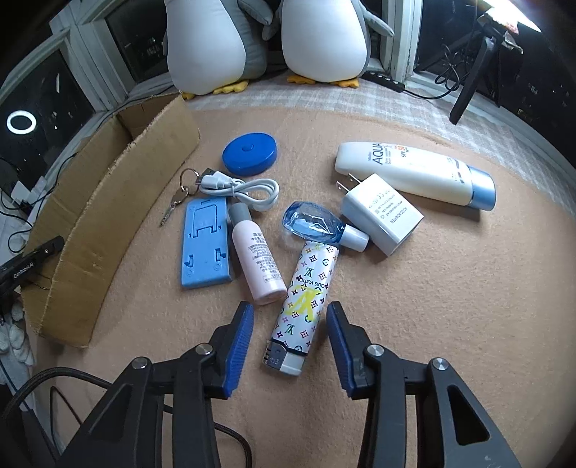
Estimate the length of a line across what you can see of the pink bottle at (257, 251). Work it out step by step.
Real span ≈ 2.0 cm
Opposite edges: (238, 258), (268, 247)
Apparent span = √((268 - 238)² + (258 - 247)²) = 32 px
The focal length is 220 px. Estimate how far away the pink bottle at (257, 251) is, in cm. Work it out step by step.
Distance = focal length × real span / apparent span = 220 × 2.0 / 32 = 13.8 cm
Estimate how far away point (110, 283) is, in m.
0.153
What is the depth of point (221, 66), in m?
0.228
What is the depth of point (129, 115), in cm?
20.3
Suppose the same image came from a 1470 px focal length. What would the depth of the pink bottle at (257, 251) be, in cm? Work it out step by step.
Distance = focal length × real span / apparent span = 1470 × 2.0 / 32 = 91.9 cm
